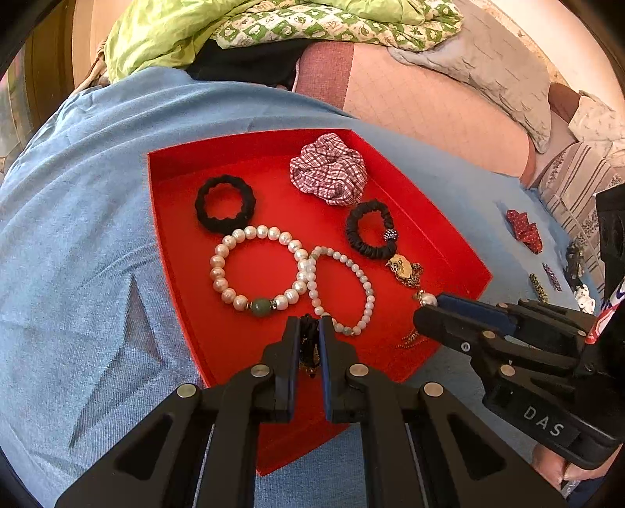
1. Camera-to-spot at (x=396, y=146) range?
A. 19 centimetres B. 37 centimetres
B
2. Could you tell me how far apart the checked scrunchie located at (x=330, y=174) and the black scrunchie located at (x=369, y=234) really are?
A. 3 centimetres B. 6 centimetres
B
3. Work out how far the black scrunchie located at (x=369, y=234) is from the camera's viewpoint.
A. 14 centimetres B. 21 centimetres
B
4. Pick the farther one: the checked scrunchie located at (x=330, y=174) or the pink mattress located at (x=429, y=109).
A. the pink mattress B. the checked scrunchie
A
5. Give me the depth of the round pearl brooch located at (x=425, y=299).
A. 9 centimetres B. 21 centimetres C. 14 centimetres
C
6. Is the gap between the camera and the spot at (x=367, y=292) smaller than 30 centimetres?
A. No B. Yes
B
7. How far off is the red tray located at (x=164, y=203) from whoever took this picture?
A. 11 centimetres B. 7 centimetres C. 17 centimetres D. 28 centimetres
C
